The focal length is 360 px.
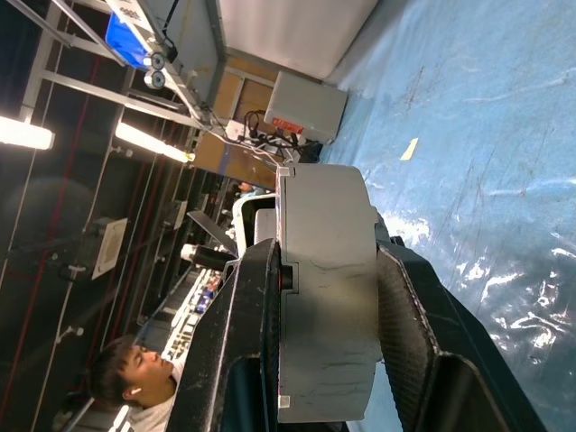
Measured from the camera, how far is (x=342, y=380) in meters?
0.096

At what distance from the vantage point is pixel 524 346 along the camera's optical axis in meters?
0.164

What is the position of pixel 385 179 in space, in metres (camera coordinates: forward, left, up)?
(0.416, -0.114, 0.043)

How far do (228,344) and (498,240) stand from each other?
0.192 metres

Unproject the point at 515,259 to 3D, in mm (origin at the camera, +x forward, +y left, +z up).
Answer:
(187, -119, -23)

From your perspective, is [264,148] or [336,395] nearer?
[336,395]

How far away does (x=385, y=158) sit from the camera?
442 mm

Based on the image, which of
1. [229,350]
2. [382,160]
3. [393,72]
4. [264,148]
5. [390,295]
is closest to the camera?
[229,350]

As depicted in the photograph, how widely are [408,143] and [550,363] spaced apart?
0.887ft

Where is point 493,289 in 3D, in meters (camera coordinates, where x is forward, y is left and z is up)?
(0.195, -0.113, -0.041)

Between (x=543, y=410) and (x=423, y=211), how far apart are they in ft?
0.581

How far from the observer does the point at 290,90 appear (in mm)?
819

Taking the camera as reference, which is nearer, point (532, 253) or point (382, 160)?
point (532, 253)

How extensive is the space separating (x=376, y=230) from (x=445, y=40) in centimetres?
35.8

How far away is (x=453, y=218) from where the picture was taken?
25.5 cm

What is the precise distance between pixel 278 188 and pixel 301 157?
0.836 m

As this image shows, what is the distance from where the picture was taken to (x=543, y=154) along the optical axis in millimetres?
192

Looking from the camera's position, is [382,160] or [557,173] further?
[382,160]

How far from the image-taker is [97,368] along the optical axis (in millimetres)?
978

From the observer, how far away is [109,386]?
3.148 ft

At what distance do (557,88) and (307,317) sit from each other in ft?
0.670

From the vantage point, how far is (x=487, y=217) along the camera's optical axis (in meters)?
0.218

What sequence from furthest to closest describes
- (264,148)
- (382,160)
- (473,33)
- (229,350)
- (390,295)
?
(264,148) → (382,160) → (473,33) → (390,295) → (229,350)
